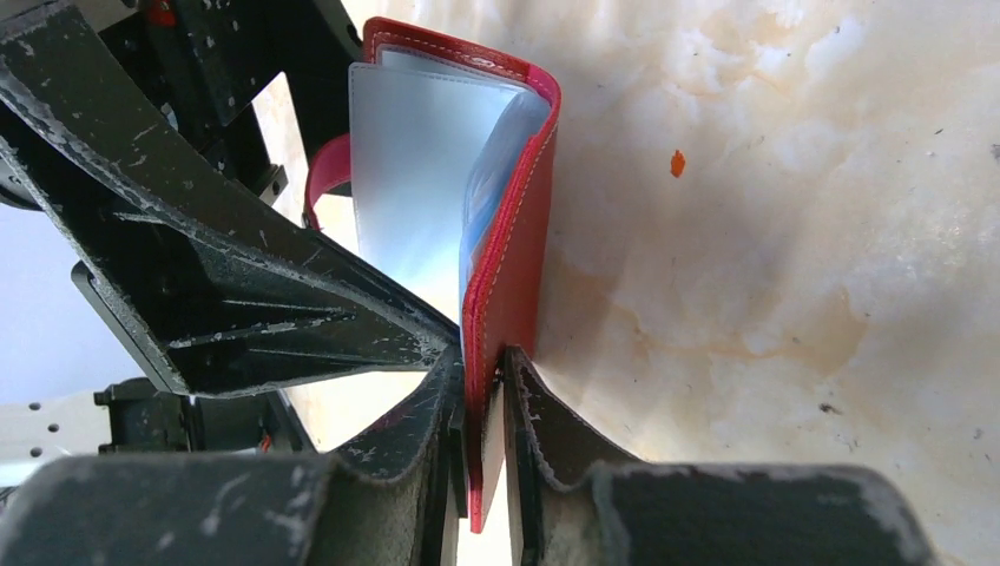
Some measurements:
does moving the red strap near [331, 162] to the red cover near [501, 295] mean bringing it closer to the camera or farther from the camera?
[a] farther
[b] closer
Answer: [b]
In which horizontal direction must the red strap near [331, 162] be translated to be centred in the frame?
[a] right
[b] left
Answer: [a]
When the red cover near [501, 295] is moved to the red strap near [331, 162], does it go right or left in the photo?
[a] right
[b] left
Answer: [b]
In the image, should the red cover near [501, 295] move up or down to reach the red strap near [331, 162]?
[a] down
[b] up
Answer: [b]
